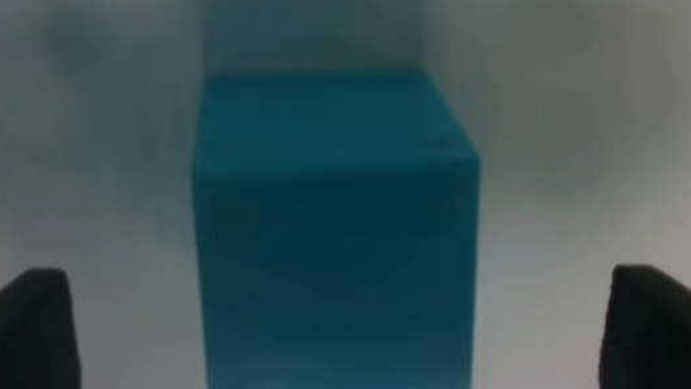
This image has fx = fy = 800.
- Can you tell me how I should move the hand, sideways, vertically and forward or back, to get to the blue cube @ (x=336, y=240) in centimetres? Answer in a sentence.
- The move that takes the tool tip to the blue cube @ (x=336, y=240), in its own frame, is 0.3 cm left, 1.5 cm up and 0.8 cm back.
